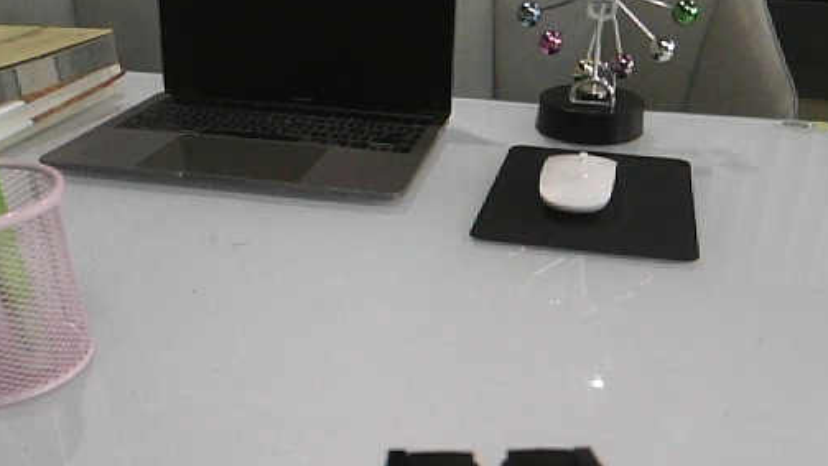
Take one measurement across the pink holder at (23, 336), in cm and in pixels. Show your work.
True size ≈ 12.2 cm
Edges: (24, 163), (24, 399)
Size in pixels = 399 - 163 = 236 px
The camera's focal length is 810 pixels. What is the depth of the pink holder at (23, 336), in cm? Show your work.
Depth = focal length * true size / size in pixels = 810 * 12.2 / 236 = 41.9 cm
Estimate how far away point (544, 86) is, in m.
1.038
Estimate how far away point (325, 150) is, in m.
0.706
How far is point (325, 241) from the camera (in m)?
0.575
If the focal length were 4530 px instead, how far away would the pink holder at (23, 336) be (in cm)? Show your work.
Depth = focal length * true size / size in pixels = 4530 * 12.2 / 236 = 234.2 cm
